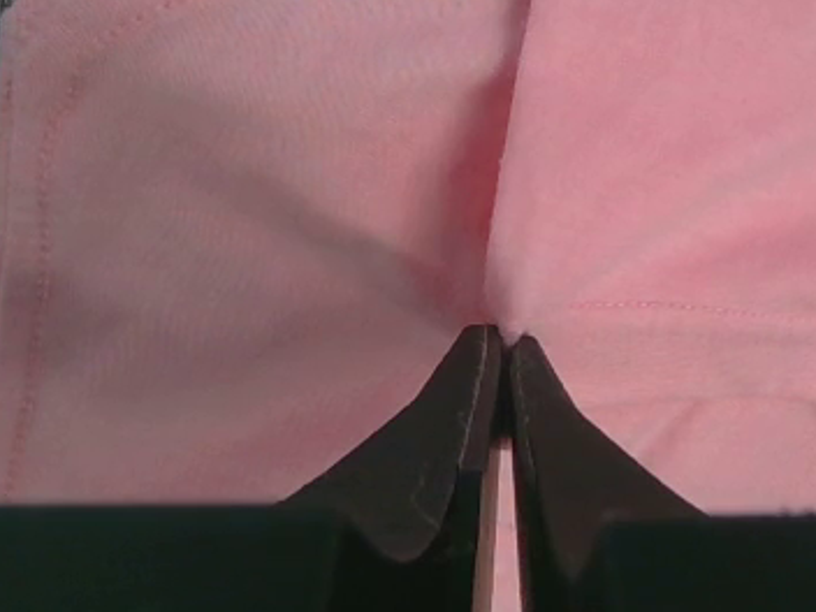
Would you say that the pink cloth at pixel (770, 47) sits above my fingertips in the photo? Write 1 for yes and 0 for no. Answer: 1.
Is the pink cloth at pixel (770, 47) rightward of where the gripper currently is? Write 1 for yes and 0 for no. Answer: 1
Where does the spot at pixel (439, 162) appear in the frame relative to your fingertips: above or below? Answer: Above.
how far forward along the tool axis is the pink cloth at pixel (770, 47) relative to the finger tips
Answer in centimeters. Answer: 4.5 cm forward.
